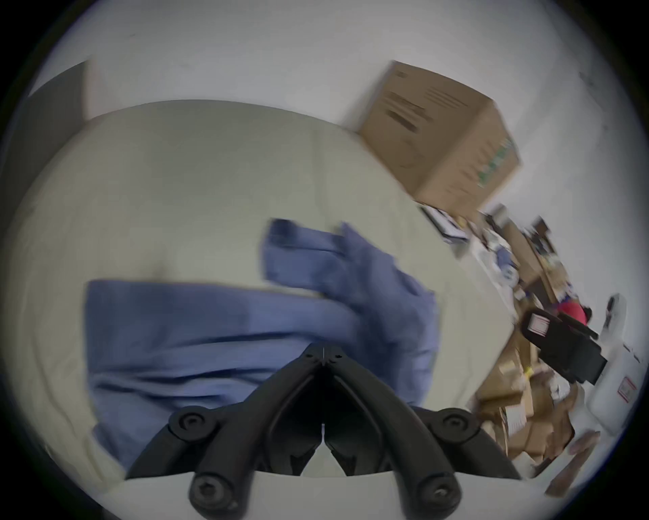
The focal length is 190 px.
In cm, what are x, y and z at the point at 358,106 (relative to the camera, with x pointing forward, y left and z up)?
(80.6, -18.0, 82.5)

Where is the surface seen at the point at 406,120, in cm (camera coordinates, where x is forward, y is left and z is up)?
(62.7, -34.6, 59.6)

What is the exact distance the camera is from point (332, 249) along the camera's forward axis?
31.4cm

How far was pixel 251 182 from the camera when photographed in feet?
1.123

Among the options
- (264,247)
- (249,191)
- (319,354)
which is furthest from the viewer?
(249,191)

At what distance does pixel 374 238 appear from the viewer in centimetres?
39.4

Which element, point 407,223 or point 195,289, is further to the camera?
point 407,223

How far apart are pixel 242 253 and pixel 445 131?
73.0 cm

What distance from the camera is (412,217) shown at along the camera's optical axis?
1.811 ft

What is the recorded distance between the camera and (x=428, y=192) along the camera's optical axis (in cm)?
62.6

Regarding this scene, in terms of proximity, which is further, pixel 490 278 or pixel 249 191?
pixel 490 278

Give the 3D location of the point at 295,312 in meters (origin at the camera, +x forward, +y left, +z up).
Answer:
(0.233, 0.036, -0.065)

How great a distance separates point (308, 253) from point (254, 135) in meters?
0.436

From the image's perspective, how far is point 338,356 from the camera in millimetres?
88

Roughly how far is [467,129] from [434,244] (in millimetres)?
413

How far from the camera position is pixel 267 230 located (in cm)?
29.3

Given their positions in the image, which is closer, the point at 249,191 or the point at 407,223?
the point at 249,191

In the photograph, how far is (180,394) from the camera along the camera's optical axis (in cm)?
12.3

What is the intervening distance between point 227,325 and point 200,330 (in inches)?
1.23

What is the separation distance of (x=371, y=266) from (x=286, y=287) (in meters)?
0.146

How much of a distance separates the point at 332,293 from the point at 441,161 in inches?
23.84

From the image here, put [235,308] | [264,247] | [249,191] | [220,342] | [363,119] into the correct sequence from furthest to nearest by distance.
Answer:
[363,119]
[249,191]
[264,247]
[235,308]
[220,342]

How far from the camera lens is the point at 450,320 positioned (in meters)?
0.363
